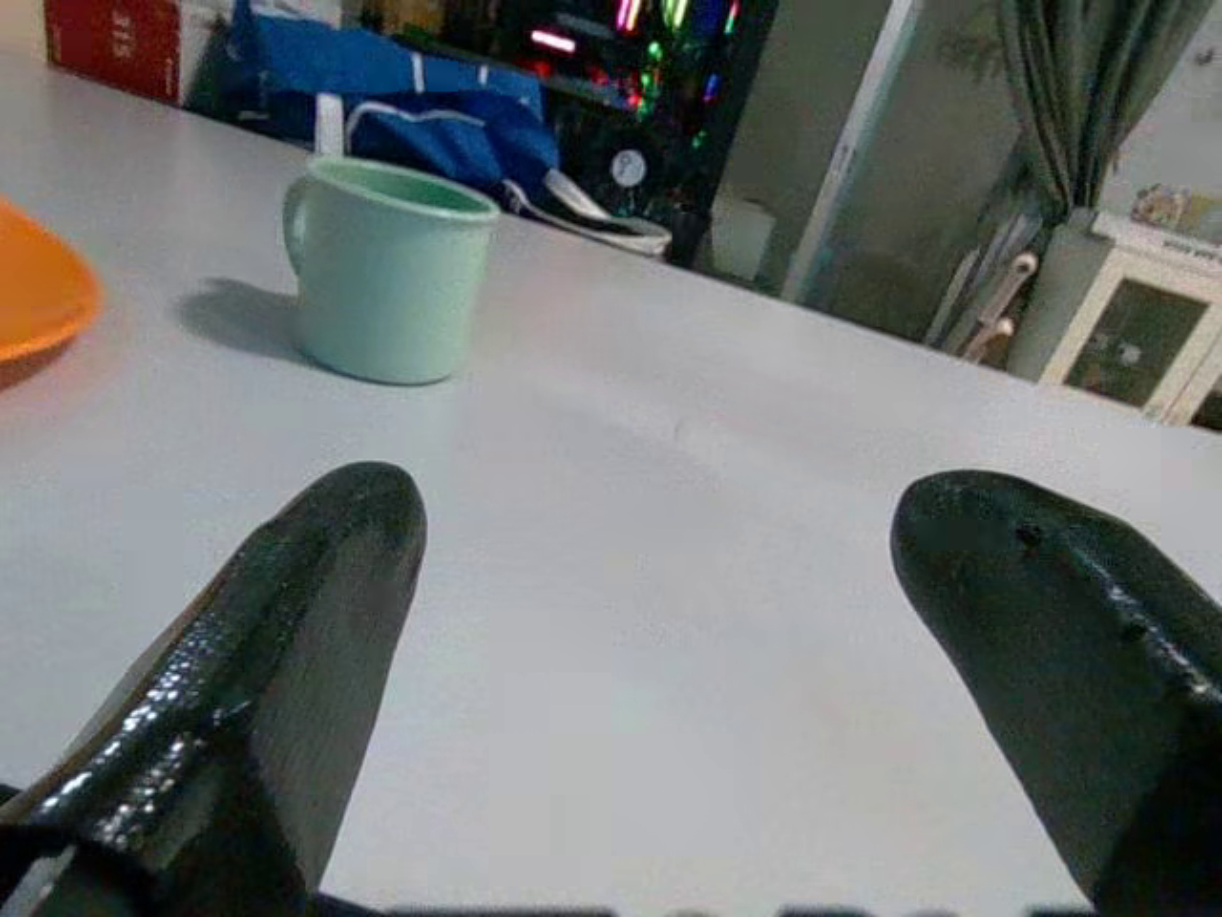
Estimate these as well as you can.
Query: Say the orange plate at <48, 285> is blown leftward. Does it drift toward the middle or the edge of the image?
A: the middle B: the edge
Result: B
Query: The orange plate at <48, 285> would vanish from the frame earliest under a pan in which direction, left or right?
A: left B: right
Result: B
